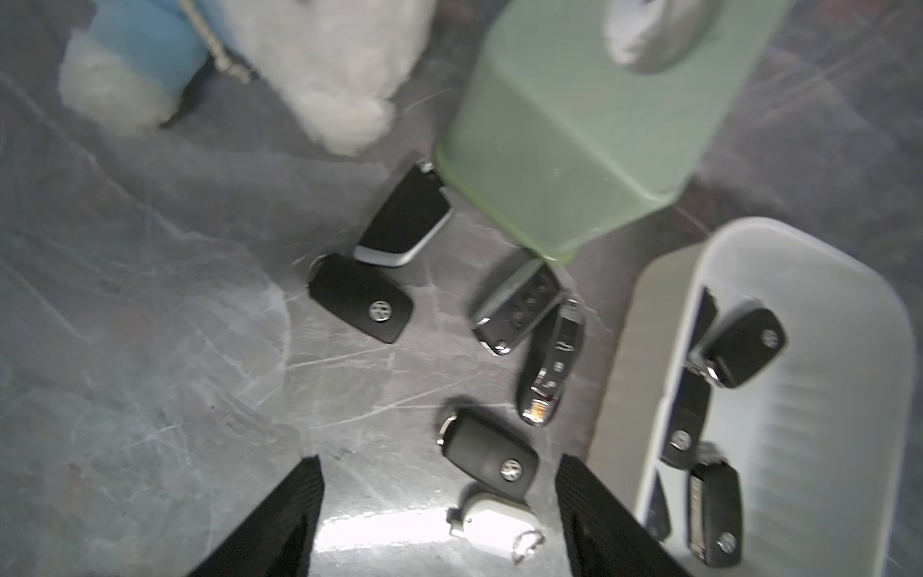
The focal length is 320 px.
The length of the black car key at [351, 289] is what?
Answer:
Looks like 6.4cm.
